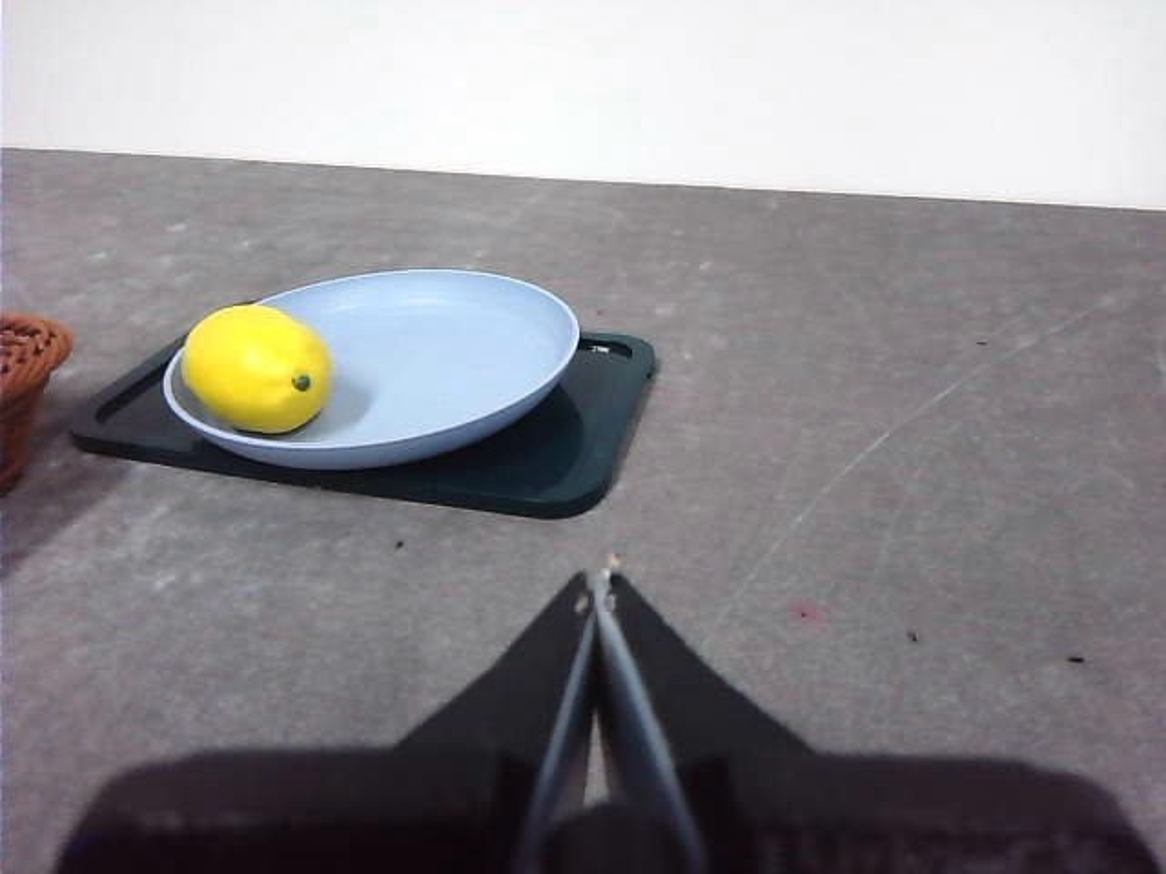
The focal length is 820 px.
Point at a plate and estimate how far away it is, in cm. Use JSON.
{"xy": [443, 354], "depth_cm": 45.0}
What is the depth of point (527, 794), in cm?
7.2
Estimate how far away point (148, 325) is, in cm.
51.3
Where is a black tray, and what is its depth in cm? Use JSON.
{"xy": [549, 468], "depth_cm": 36.5}
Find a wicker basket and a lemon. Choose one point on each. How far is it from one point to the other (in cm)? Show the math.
Wicker basket: pixel (33, 345), depth ≈ 34.5 cm
Lemon: pixel (257, 365), depth ≈ 35.4 cm
Gap in the image plane ≈ 9.0 cm
Depth gap = 35.4 − 34.5 = 0.9 cm
Total distance = √(gap in the image plane² + depth gap²) = √(9.0² + 0.9²) = 9.0 cm
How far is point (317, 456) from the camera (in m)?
0.343
